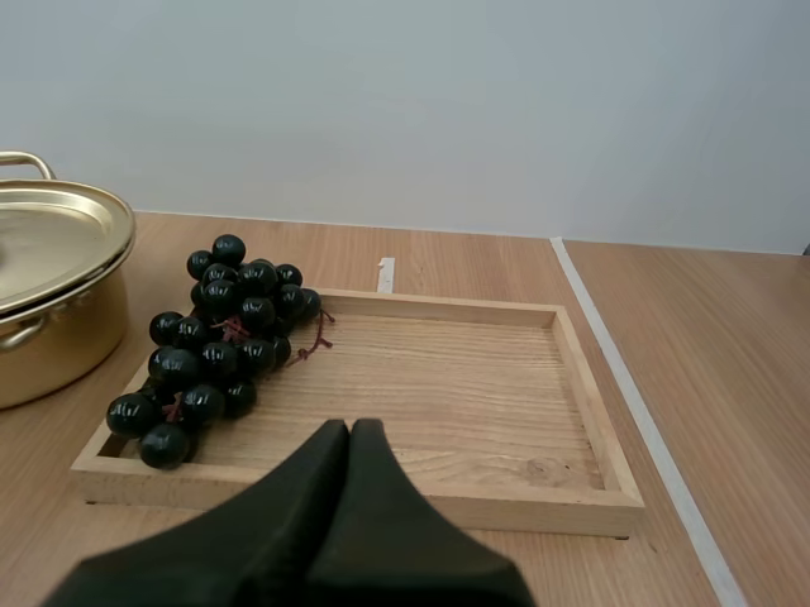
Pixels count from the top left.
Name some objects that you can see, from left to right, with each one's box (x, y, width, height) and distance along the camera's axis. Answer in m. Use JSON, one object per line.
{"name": "gold metal pot", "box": [0, 152, 134, 256], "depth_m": 0.286}
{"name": "wooden tray", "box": [72, 290, 571, 246], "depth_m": 0.285}
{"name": "black grape bunch", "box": [106, 234, 228, 235], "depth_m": 0.251}

